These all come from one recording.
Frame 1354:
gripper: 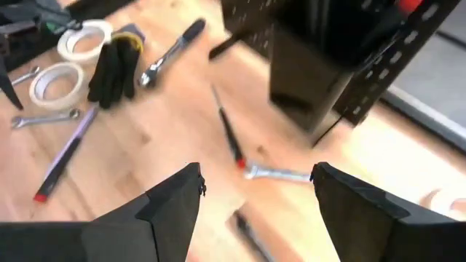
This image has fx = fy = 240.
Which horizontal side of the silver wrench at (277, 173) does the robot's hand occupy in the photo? left
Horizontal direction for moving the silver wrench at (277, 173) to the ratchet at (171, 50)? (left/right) left
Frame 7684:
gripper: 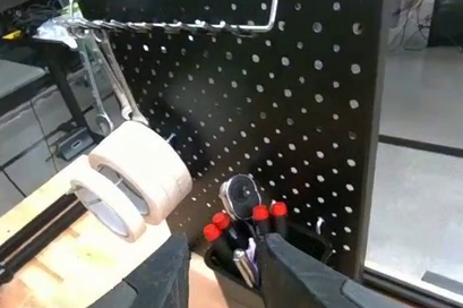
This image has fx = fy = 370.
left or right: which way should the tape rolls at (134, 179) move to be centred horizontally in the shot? right
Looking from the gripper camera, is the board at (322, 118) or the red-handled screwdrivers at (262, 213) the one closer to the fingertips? the board
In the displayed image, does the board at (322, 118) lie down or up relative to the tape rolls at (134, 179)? up
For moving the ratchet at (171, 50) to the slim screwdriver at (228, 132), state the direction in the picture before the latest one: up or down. down
